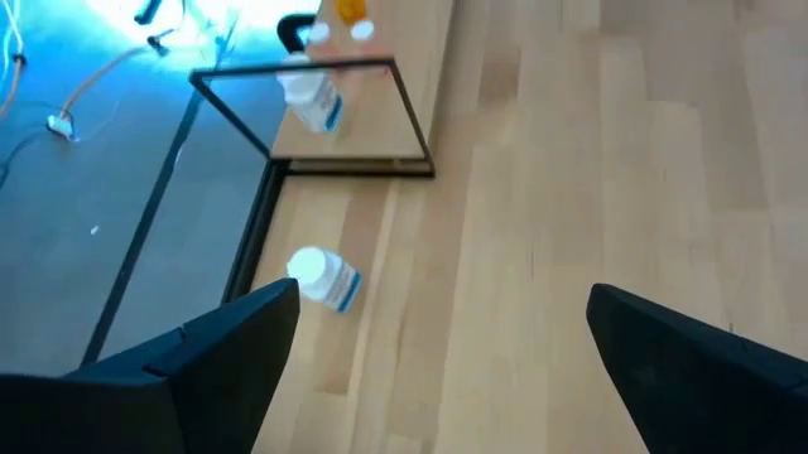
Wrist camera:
> In the direction the gripper is pointing, how far off is the pale translucent cap located at (x=307, y=262)?
A. 249 mm B. 82 mm C. 143 mm D. 47 mm
A
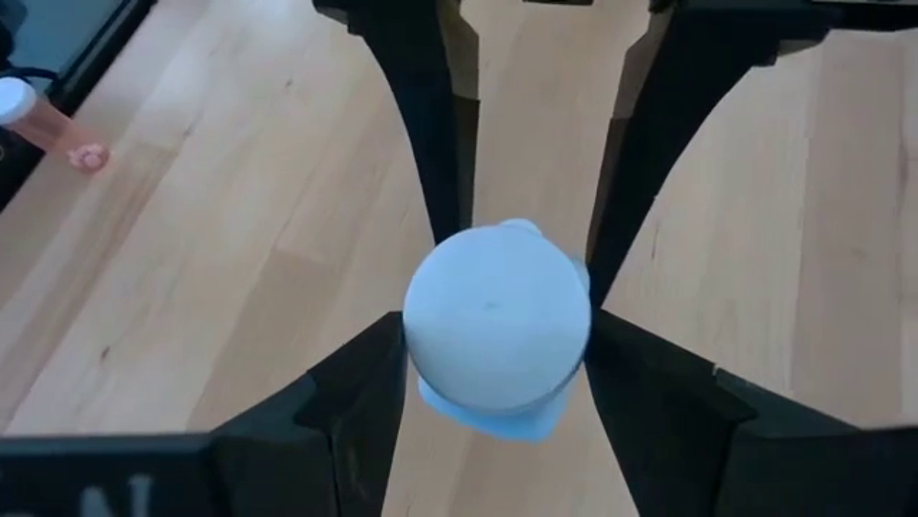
> In the direction the gripper is pointing, how far off is the bottle located at (x=33, y=119)?
A. 56 mm B. 172 mm C. 32 mm D. 98 mm
B
